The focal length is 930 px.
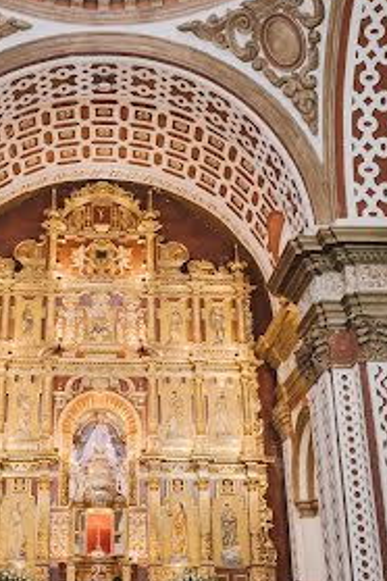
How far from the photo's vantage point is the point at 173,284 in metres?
22.6

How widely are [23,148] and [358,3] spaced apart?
28.2ft

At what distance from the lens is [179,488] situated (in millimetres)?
20996

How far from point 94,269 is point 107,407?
332 cm

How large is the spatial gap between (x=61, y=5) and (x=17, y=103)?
2499 mm

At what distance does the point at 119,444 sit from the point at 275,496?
3626mm

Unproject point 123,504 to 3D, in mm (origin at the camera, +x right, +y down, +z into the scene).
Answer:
(-1534, 4605, 20707)

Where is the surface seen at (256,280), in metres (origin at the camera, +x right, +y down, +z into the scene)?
(1.53, -0.27, 23.10)

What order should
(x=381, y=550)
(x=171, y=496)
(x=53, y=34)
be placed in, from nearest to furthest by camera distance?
(x=381, y=550), (x=53, y=34), (x=171, y=496)

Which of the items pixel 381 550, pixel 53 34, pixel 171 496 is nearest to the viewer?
pixel 381 550

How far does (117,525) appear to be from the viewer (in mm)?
20580

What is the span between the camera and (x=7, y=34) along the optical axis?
16964 millimetres

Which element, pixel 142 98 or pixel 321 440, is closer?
pixel 321 440

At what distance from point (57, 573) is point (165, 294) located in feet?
22.0

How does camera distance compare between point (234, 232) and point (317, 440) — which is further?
point (234, 232)

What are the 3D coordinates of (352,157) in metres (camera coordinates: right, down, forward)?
(2.80, -2.36, 16.64)

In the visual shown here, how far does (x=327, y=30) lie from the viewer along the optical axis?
16.2 metres

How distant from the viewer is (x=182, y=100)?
18938mm

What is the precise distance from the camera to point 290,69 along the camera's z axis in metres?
17.0

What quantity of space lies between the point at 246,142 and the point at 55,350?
6.78 m

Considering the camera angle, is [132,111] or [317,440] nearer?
[317,440]

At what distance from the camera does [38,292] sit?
22.2m

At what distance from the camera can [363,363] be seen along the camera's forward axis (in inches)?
617
